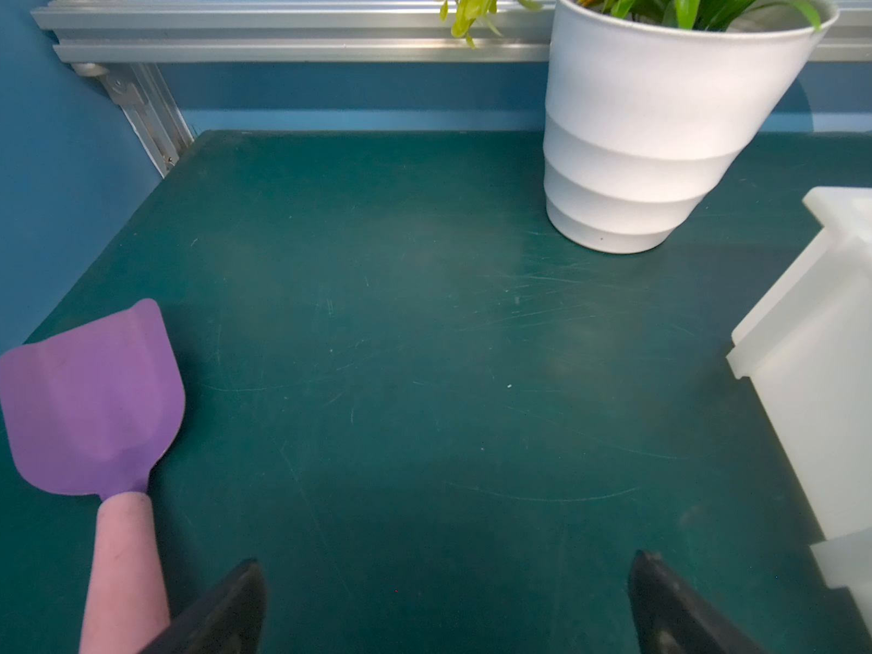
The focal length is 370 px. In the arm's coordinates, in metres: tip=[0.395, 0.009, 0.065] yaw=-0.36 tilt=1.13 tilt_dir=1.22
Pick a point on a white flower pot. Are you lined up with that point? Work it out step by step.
White flower pot: at (659, 101)
Spot straight below the gripper: (441, 599)
Offset right in the picture ≈ 0.103 m
Offset up in the picture ≈ 0.175 m
Picture right, in the arm's axes = (cos(yaw), sin(yaw)) = (cos(-0.36), sin(-0.36)) = (0.936, -0.352)
Picture up, in the arm's axes = (-sin(yaw), cos(yaw)) = (0.352, 0.936)
Move = offset right · picture right + offset up · picture up = 0.103 · (0.936, -0.352) + 0.175 · (0.352, 0.936) = (0.158, 0.128) m
New position = tip + move = (0.395, 0.009) + (0.158, 0.128) = (0.553, 0.137) m
Length of the move = √(0.158² + 0.128²) = 0.203 m
Lined up (within 0.02 m)? 0.203 ≥ 0.02, so no
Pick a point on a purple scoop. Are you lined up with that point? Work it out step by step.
Purple scoop: at (92, 391)
Spot straight below the gripper: (441, 599)
Offset right in the picture ≈ -0.168 m
Offset up in the picture ≈ 0.080 m
Picture right, in the arm's axes = (cos(yaw), sin(yaw)) = (cos(-0.36), sin(-0.36)) = (0.936, -0.352)
Picture up, in the arm's axes = (-sin(yaw), cos(yaw)) = (0.352, 0.936)
Move = offset right · picture right + offset up · picture up = -0.168 · (0.936, -0.352) + 0.080 · (0.352, 0.936) = (-0.129, 0.134) m
New position = tip + move = (0.395, 0.009) + (-0.129, 0.134) = (0.266, 0.143) m
Length of the move = √((-0.129)² + 0.134²) = 0.186 m
Lined up (within 0.02 m)? 0.186 ≥ 0.02, so no
